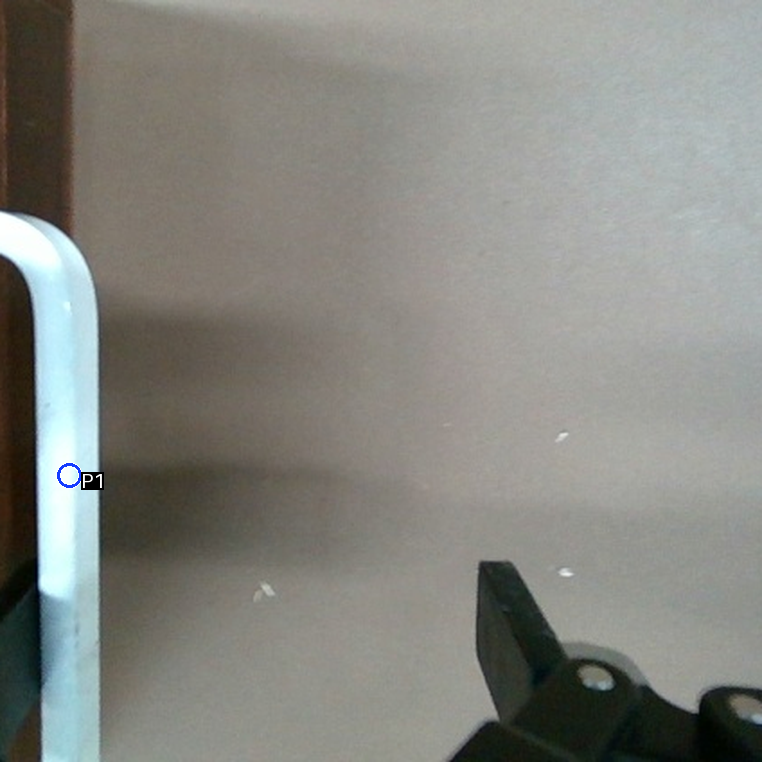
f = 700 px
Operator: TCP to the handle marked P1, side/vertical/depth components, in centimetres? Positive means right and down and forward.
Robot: (-3.6, -4.0, -3.2)
